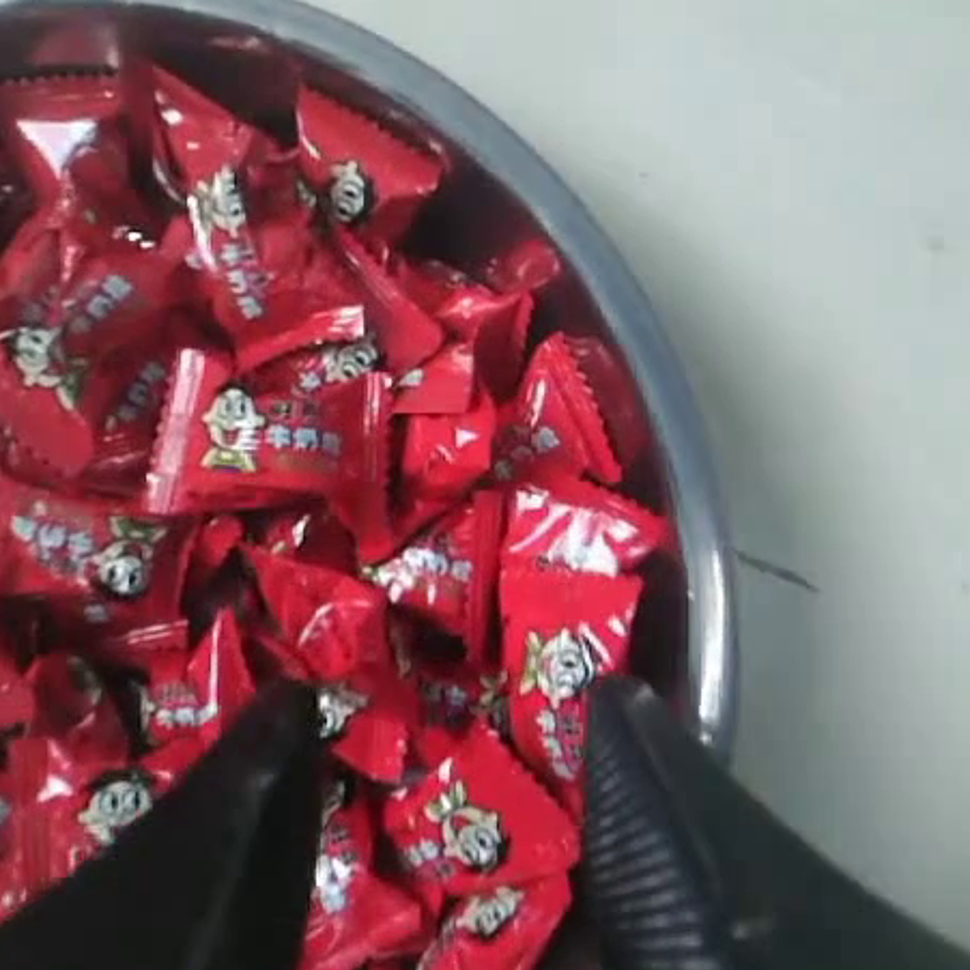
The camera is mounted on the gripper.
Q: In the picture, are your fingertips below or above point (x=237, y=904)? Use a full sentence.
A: In the picture, the fingertips are above point (x=237, y=904).
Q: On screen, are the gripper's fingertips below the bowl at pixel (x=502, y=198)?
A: Yes.
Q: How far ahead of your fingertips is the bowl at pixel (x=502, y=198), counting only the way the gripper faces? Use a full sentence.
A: Along the tool axis, the bowl at pixel (x=502, y=198) sits beyond the tool tip by 92 mm.
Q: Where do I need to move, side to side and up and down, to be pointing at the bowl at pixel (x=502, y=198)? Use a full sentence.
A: The lateral and vertical move bringing the gripper in line with the bowl at pixel (x=502, y=198) is 9 mm to the right and 51 mm up.
